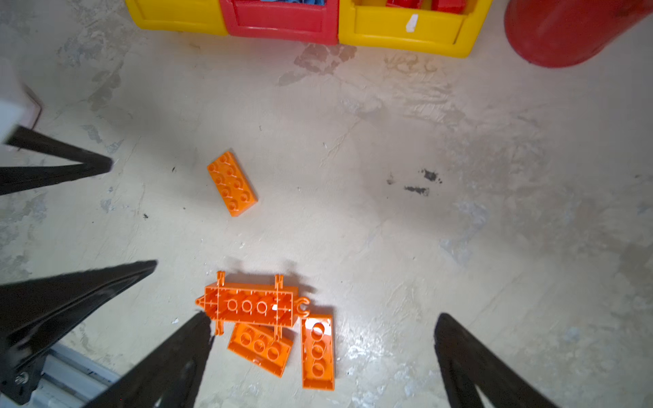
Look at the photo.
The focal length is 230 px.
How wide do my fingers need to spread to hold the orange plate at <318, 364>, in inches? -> 1.3 inches.
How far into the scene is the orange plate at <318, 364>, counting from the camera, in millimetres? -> 225 millimetres.
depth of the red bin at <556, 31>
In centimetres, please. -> 18.9 centimetres.
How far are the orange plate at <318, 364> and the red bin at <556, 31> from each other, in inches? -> 13.6 inches.
